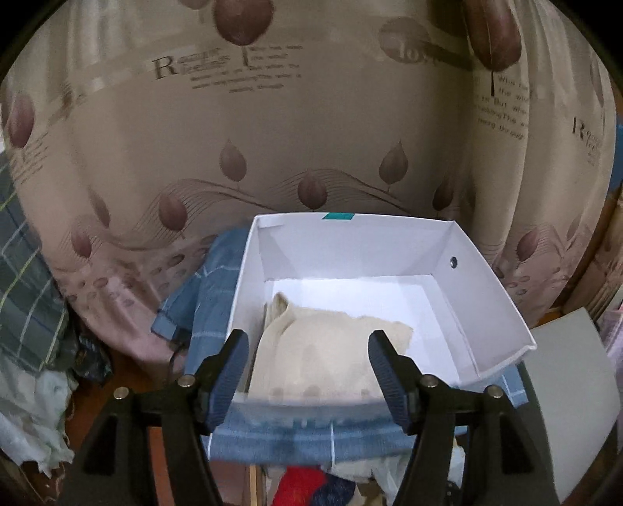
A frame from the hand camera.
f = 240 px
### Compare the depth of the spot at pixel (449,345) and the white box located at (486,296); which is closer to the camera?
white box located at (486,296)

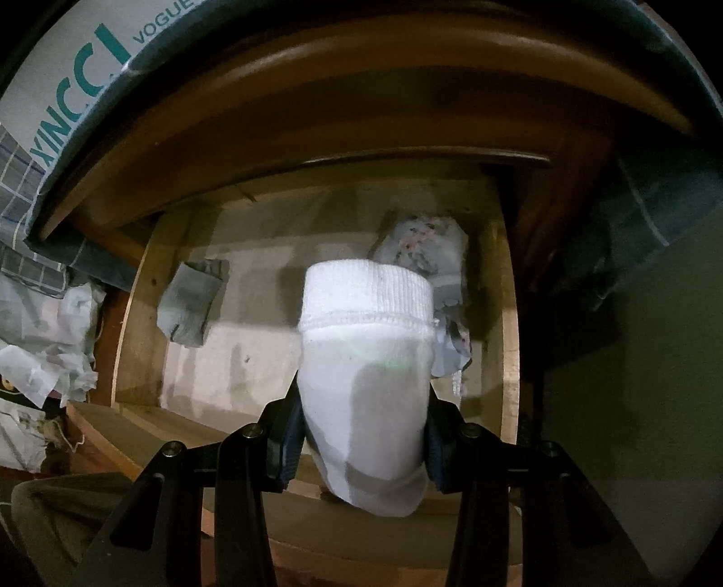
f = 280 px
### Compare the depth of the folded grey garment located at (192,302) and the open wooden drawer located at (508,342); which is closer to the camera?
open wooden drawer

